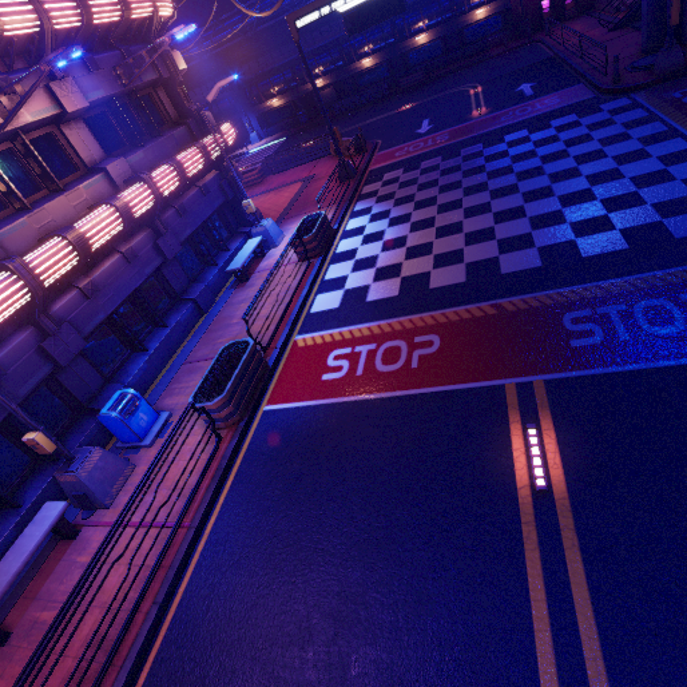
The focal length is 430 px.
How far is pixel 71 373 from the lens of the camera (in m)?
10.9

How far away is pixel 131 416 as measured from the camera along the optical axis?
10.3m

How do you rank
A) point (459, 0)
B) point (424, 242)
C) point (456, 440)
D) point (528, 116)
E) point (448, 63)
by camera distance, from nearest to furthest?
1. point (456, 440)
2. point (424, 242)
3. point (528, 116)
4. point (459, 0)
5. point (448, 63)

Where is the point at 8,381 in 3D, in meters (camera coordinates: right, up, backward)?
(-7.20, -0.81, -9.17)

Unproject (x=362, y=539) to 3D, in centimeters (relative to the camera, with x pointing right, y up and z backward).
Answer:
(30, -304, -682)

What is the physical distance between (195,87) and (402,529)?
160ft

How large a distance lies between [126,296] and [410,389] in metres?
8.69

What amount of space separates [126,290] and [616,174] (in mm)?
14679

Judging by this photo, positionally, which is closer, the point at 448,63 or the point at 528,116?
the point at 528,116

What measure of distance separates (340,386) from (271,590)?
4.25m

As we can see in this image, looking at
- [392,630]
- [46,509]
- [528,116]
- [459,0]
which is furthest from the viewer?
[459,0]

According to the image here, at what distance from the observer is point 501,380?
8182 millimetres

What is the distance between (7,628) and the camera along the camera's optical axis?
308 inches

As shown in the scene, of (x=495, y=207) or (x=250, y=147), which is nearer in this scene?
(x=495, y=207)

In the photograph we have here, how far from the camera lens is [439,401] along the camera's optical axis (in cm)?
835

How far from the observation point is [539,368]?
8061 millimetres

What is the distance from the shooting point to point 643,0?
59.7 feet

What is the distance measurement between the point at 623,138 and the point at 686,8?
9.60 metres

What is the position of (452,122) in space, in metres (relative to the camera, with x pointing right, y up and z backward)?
(5.99, 12.19, -23.08)

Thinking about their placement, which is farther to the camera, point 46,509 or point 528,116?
point 528,116

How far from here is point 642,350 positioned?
7522 millimetres

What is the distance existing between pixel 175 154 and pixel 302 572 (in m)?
14.3

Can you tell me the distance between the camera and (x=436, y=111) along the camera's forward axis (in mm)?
26309
